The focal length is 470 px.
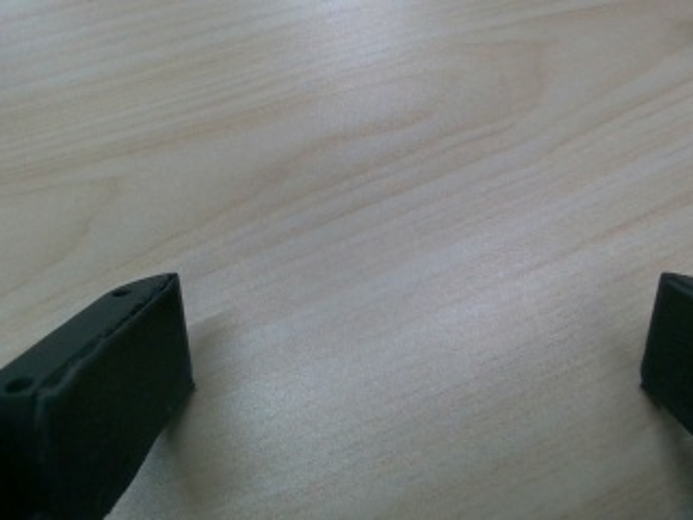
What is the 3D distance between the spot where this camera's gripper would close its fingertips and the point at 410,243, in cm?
1.2

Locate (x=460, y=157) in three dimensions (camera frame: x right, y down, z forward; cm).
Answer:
(3.1, -2.8, 12.5)

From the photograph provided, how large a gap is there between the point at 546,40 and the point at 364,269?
9.6 centimetres

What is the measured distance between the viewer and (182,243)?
11.7 cm

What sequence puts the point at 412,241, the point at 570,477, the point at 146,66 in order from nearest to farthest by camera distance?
the point at 570,477 → the point at 412,241 → the point at 146,66

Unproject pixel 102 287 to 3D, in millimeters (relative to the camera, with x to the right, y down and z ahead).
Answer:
(-57, 6, 113)

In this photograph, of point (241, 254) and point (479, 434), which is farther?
point (241, 254)

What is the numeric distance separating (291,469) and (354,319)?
0.033 metres

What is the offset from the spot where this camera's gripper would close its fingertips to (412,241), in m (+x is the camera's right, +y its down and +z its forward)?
(0.001, -0.012, 0.002)

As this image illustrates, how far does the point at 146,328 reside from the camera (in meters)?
0.074

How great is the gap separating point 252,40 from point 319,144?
0.156ft

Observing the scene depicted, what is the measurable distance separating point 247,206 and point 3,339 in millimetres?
62

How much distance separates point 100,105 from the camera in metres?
0.139

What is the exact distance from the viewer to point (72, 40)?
15.2 cm

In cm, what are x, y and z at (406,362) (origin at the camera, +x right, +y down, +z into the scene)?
(1.3, 2.2, 10.1)

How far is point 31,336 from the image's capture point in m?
0.108

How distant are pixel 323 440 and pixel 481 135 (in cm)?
8.9

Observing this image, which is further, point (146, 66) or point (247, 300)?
point (146, 66)

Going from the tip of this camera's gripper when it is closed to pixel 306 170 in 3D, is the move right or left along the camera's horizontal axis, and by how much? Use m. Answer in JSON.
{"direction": "left", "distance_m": 0.025}

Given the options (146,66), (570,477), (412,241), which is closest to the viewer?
(570,477)

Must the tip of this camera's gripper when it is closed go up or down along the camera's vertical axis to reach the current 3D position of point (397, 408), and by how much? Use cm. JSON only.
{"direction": "down", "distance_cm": 2.3}

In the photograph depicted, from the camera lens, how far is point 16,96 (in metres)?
0.141

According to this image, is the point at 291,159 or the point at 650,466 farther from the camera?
the point at 291,159

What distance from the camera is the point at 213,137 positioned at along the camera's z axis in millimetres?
131

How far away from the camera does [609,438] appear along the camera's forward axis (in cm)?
9.3

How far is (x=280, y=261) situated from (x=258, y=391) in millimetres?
31

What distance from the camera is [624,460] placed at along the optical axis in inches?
3.56
